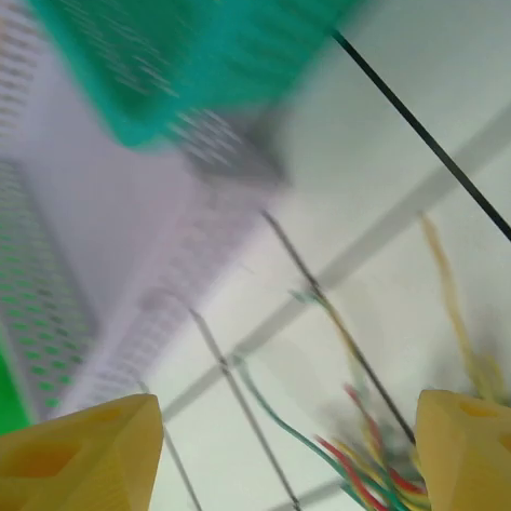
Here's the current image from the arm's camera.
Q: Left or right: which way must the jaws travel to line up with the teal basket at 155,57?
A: left
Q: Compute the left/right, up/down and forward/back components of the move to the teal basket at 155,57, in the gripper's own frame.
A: 69 millimeters to the left, then 66 millimeters up, then 184 millimeters forward.
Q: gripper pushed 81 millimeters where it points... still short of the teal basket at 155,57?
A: Yes.
